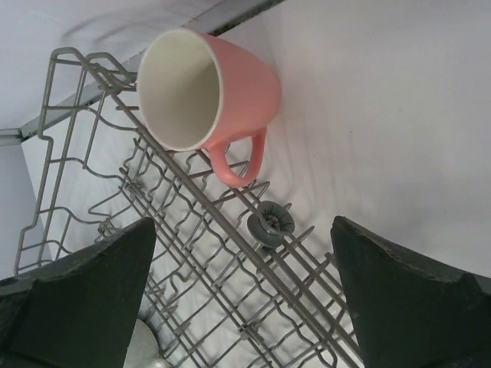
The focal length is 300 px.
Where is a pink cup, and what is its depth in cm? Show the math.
Pixel: (209, 95)
Edges: (138, 68), (265, 132)
Size in the image = sqrt((265 - 138)^2 + (132 - 68)^2) = 142 px
Actual size ≈ 11.0 cm
Distance from the camera = focal length * actual size / size in the image = 300 * 11.0 / 142 = 23.2 cm
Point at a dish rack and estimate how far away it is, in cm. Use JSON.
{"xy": [275, 300], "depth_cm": 31.6}
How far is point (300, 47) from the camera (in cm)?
25.4
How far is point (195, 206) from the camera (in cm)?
35.5
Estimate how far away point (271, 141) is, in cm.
28.5
